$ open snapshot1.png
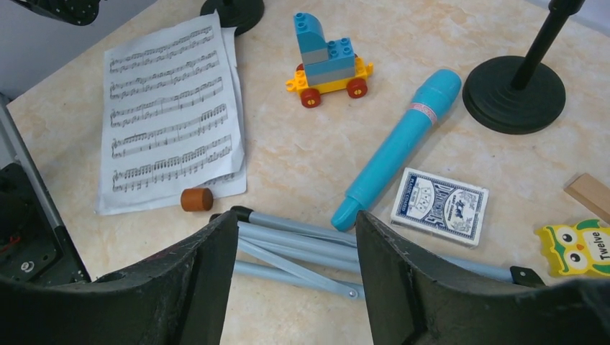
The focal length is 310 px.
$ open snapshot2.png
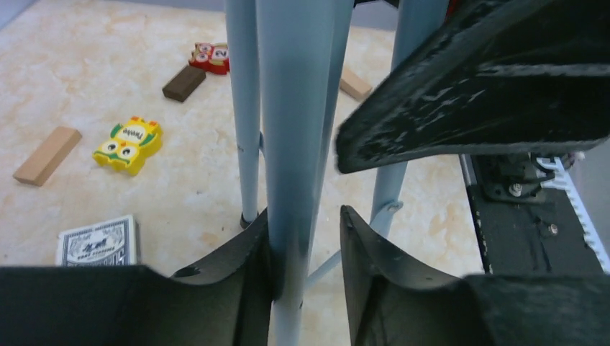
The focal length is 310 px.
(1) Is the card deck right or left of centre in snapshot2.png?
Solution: left
